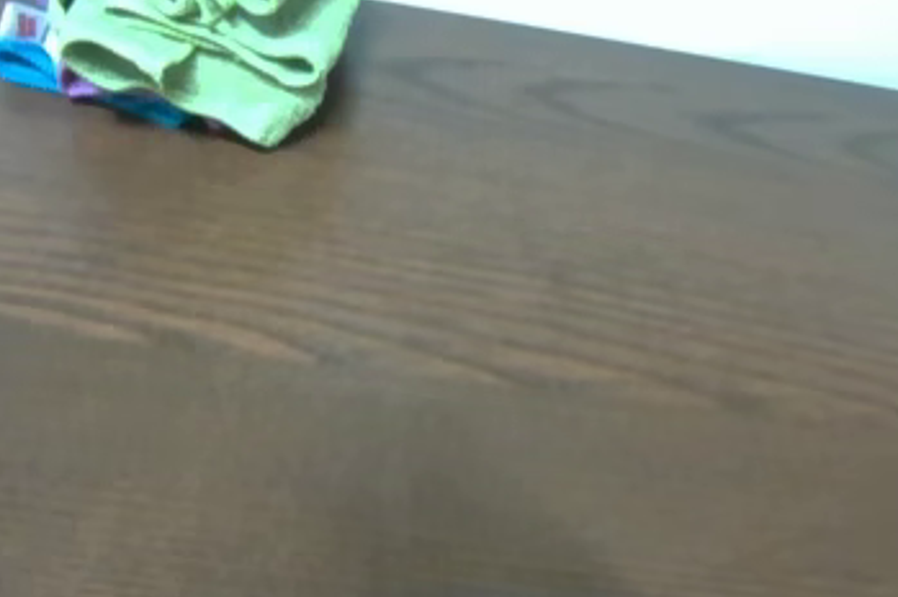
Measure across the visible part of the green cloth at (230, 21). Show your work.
Real size ≈ 13.7 cm
Opposite edges: (52, 21), (348, 21)
Size in pixels = 348 - 52 = 296 px
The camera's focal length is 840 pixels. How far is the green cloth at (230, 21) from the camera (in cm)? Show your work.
Distance from the camera = focal length · real size / size in pixels = 840 · 13.7 / 296 = 38.9 cm
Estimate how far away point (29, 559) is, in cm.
24.0
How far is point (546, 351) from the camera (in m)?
0.344
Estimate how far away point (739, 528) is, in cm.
29.6
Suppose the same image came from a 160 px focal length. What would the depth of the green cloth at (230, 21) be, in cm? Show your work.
Distance from the camera = focal length · real size / size in pixels = 160 · 13.7 / 296 = 7.4 cm
